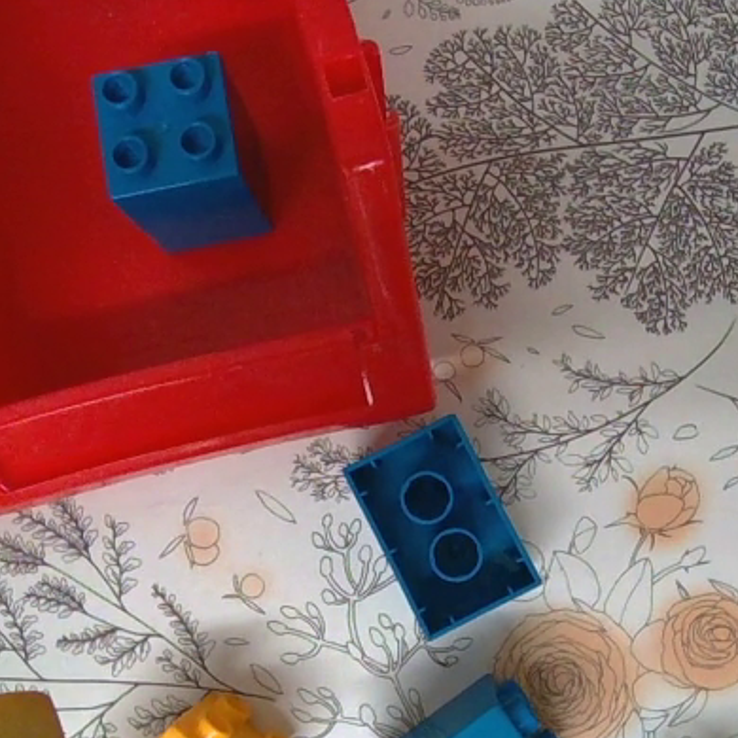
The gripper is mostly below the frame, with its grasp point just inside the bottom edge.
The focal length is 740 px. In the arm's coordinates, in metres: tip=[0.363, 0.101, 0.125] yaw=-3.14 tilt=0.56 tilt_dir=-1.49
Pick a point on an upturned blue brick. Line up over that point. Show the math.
Upturned blue brick: at (439, 527)
Spot straight below the gripper: (444, 632)
Offset right in the image ≈ -0.001 m
Offset up in the image ≈ 0.026 m
Image right, in the arm's axes = (cos(yaw), sin(yaw)) = (cos(-3.14), sin(-3.14)) = (-1.000, -0.002)
Image up, in the arm's axes = (-sin(yaw), cos(yaw)) = (0.002, -1.000)
Move = offset right × image right + offset up × image up = -0.001 × (-1.000, -0.002) + 0.026 × (0.002, -1.000) = (0.001, -0.026) m
New position = tip + move = (0.363, 0.101) + (0.001, -0.026) = (0.364, 0.075) m
Length of the move = √(0.001² + (-0.026)²) = 0.026 m
Lined up before moving (within 0.02 m)? 0.026 ≥ 0.02, so no
